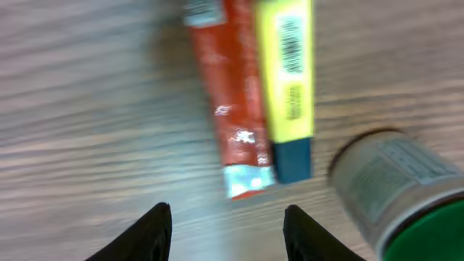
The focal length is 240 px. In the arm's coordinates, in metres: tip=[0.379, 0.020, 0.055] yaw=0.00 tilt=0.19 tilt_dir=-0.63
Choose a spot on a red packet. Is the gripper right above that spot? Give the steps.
Red packet: at (235, 94)
Going straight down, the gripper lands at: (215, 136)
Gap right in the image: about 0.010 m
Gap up in the image: about 0.033 m
Image right, in the arm's axes = (cos(yaw), sin(yaw)) = (cos(0.00), sin(0.00)) = (1.000, 0.000)
Image up, in the arm's axes = (-sin(yaw), cos(yaw)) = (0.000, 1.000)
Move = gap right * image right + gap up * image up = 0.010 * (1.000, 0.000) + 0.033 * (0.000, 1.000) = (0.010, 0.033) m
Goal = tip + move = (0.379, 0.020) + (0.010, 0.033) = (0.389, 0.053) m
Distance to move = sqrt(0.010^2 + 0.033^2) = 0.034 m
Lined up (within 0.02 m)? 0.034 >= 0.02, so no
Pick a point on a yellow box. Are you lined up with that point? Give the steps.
Yellow box: at (291, 72)
Going straight down, the gripper lands at: (215, 136)
Gap right in the image: about 0.037 m
Gap up in the image: about 0.044 m
Image right, in the arm's axes = (cos(yaw), sin(yaw)) = (cos(0.00), sin(0.00)) = (1.000, 0.000)
Image up, in the arm's axes = (-sin(yaw), cos(yaw)) = (0.000, 1.000)
Move = gap right * image right + gap up * image up = 0.037 * (1.000, 0.000) + 0.044 * (0.000, 1.000) = (0.037, 0.044) m
Goal = tip + move = (0.379, 0.020) + (0.037, 0.044) = (0.416, 0.064) m
Distance to move = sqrt(0.037^2 + 0.044^2) = 0.057 m
Lined up (within 0.02 m)? 0.057 >= 0.02, so no
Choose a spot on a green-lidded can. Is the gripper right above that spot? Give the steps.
Green-lidded can: at (395, 189)
Going straight down, the gripper lands at: (215, 136)
Gap right in the image: about 0.091 m
Gap up in the image: about -0.011 m
Image right, in the arm's axes = (cos(yaw), sin(yaw)) = (cos(0.00), sin(0.00)) = (1.000, 0.000)
Image up, in the arm's axes = (-sin(yaw), cos(yaw)) = (0.000, 1.000)
Move = gap right * image right + gap up * image up = 0.091 * (1.000, 0.000) + (-0.011) * (0.000, 1.000) = (0.091, -0.011) m
Goal = tip + move = (0.379, 0.020) + (0.091, -0.011) = (0.470, 0.009) m
Distance to move = sqrt(0.091^2 + (-0.011)^2) = 0.092 m
Lined up (within 0.02 m)? 0.092 >= 0.02, so no
